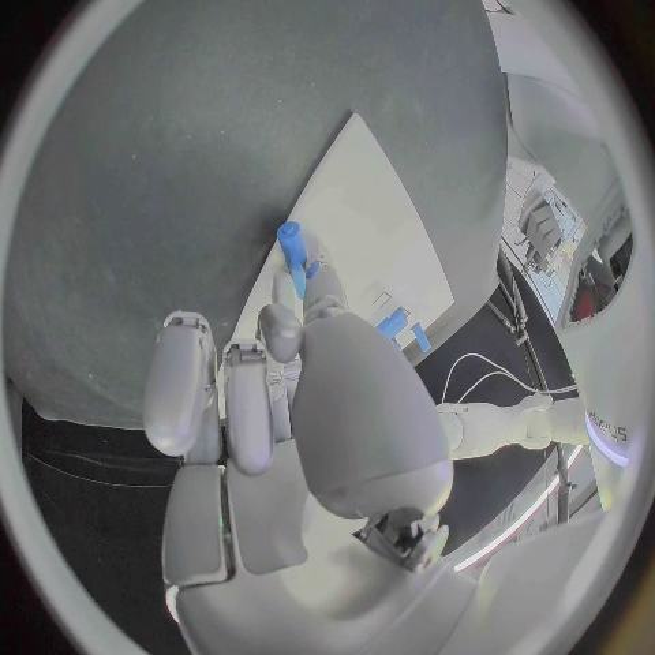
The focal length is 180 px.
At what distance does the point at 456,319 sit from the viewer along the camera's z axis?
48.1cm

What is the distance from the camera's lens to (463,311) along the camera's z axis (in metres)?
0.461

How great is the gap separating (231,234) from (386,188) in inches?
4.31

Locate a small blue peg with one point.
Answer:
(291, 255)

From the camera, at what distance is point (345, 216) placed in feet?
0.391

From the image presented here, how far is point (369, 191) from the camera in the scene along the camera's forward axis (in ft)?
0.366

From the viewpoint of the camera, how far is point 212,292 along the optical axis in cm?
12.4

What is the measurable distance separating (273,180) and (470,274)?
0.376 metres

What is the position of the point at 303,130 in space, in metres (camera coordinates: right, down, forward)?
(-0.009, -0.082, 0.076)

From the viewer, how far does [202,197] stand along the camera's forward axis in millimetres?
79

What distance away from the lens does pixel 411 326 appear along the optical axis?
0.314 metres

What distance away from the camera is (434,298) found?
27.9 cm

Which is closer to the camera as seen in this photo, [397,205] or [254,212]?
[254,212]

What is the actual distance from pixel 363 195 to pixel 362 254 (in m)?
0.044

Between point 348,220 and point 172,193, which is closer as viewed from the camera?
point 172,193

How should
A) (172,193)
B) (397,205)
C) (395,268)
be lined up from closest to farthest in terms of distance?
(172,193)
(397,205)
(395,268)

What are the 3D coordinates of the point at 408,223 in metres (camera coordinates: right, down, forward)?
(0.078, -0.074, 0.145)

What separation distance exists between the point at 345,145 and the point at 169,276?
131 millimetres
